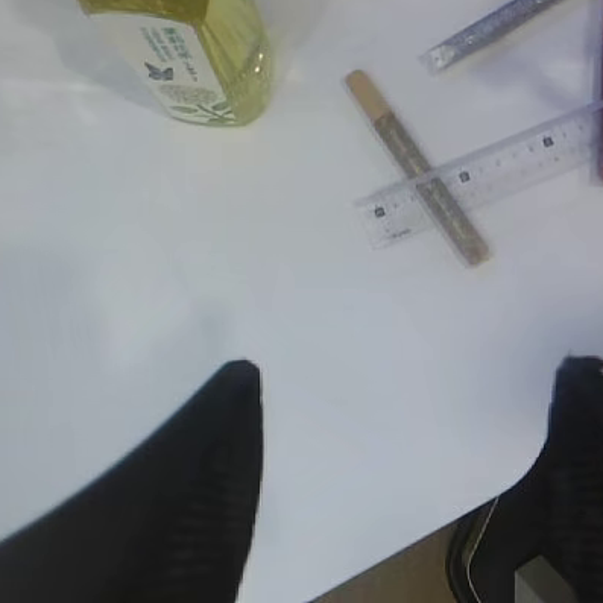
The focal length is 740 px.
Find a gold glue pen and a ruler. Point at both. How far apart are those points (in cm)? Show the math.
Gold glue pen: at (441, 204), depth ≈ 40.8 cm
Ruler: at (559, 146), depth ≈ 42.0 cm
Gap in the image plane ≈ 7.5 cm
Depth gap = 42.0 - 40.8 = 1.2 cm
Distance = √(gap in the image plane² + depth gap²) = √(7.5² + 1.2²) = 7.6 cm
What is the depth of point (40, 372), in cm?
39.4
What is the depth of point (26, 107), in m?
0.431
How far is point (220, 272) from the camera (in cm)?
40.6
